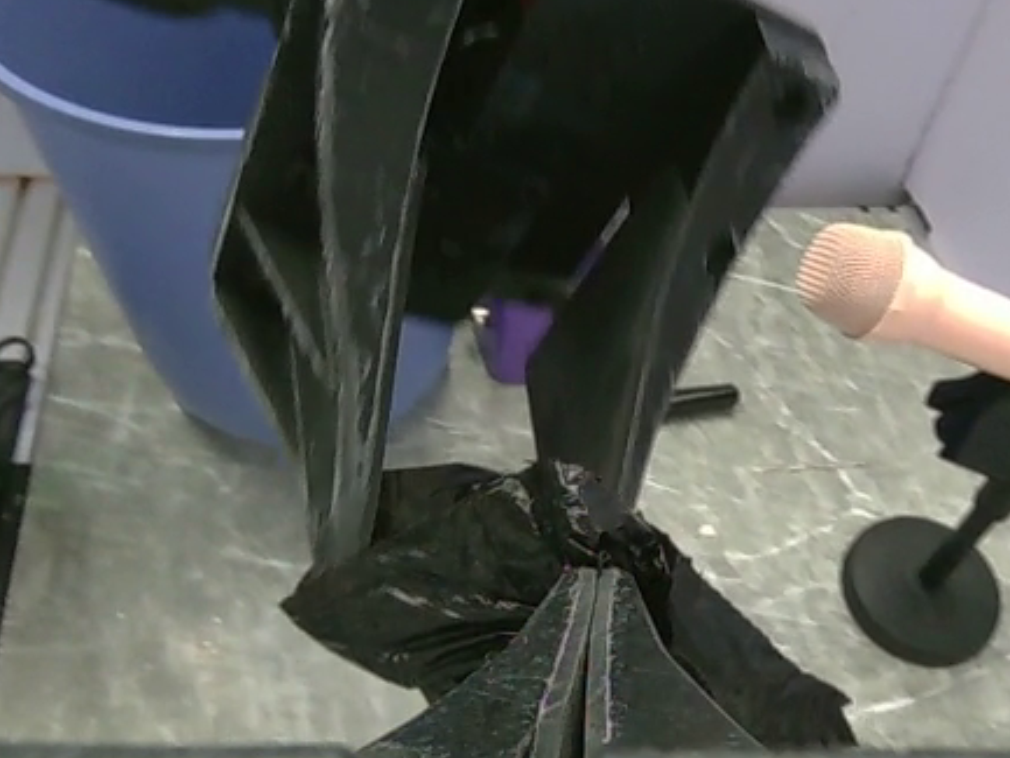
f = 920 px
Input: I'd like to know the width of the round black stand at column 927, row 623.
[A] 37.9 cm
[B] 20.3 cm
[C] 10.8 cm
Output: [C]
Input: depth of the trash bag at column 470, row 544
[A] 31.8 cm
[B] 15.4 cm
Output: [B]
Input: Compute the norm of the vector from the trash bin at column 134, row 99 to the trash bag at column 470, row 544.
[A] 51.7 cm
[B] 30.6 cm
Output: [A]
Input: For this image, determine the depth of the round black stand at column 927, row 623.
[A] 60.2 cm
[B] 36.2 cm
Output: [A]
